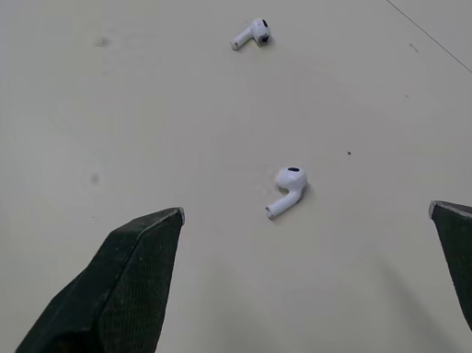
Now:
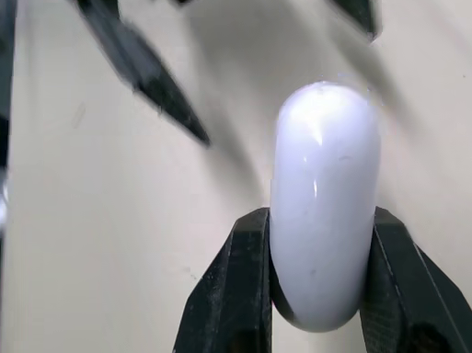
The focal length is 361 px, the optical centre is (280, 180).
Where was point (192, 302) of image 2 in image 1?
on the gripper
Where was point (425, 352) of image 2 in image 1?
on the gripper
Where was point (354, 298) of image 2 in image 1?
on the gripper
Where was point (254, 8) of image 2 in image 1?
out of view
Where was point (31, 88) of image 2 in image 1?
out of view
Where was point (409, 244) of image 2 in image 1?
on the gripper
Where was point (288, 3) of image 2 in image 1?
out of view
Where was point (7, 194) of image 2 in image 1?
out of view
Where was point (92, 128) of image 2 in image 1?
out of view
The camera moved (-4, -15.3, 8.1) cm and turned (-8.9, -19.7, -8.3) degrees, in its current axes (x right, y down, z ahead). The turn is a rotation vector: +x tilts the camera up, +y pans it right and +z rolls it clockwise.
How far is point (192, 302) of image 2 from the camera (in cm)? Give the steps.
Match in image 1: it moves with the camera, so can't triangulate
Depth by eye ≈ 6.3 cm
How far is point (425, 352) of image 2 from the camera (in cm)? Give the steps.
Match in image 1: it moves with the camera, so can't triangulate
Depth by eye ≈ 5.9 cm
